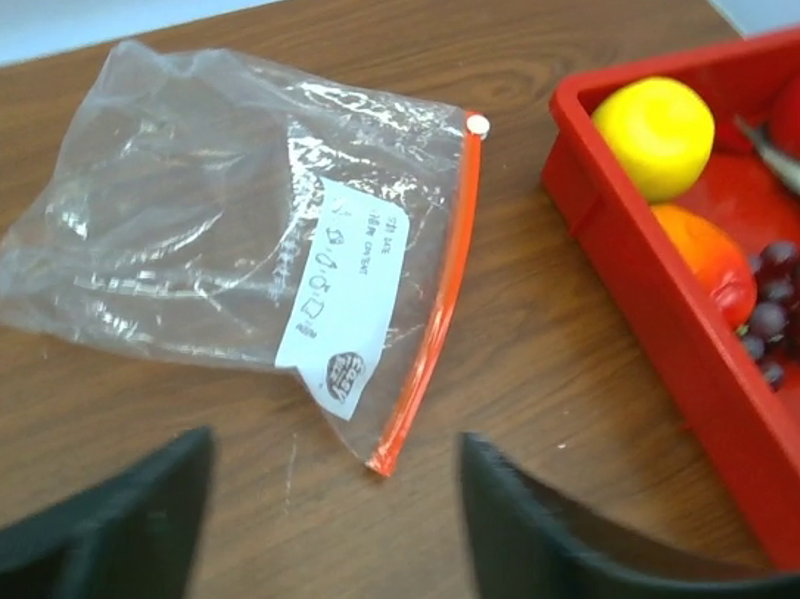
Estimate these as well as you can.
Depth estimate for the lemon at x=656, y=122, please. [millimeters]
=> roughly 334 millimeters
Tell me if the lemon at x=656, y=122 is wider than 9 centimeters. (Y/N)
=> N
